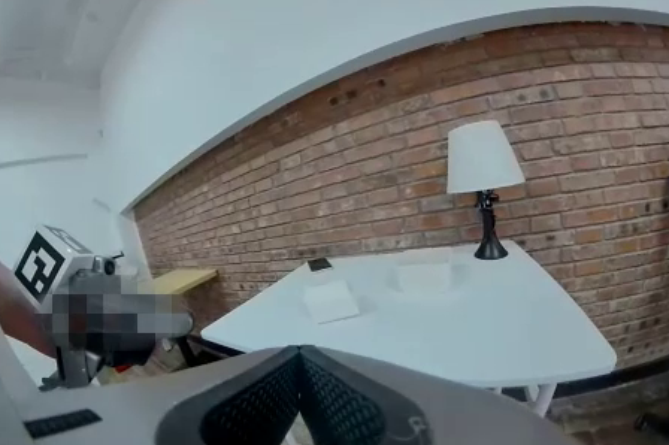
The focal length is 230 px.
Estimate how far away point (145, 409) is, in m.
0.049
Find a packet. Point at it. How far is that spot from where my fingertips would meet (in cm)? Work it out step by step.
Where the fingertips would meet: at (287, 350), depth ≈ 10.7 cm
Packet: at (330, 299), depth ≈ 46.0 cm
Ahead = object depth - fingertip depth = 46.0 - 10.7 = 35.3 cm
Right of the fingertips ≈ 6.7 cm
Down from the fingertips ≈ 6.2 cm
Straight-line distance = √(ahead² + right² + down²) = √(35.3² + 6.7² + 6.2²) = 36.5 cm
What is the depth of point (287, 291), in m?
0.711
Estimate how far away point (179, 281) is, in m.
1.418
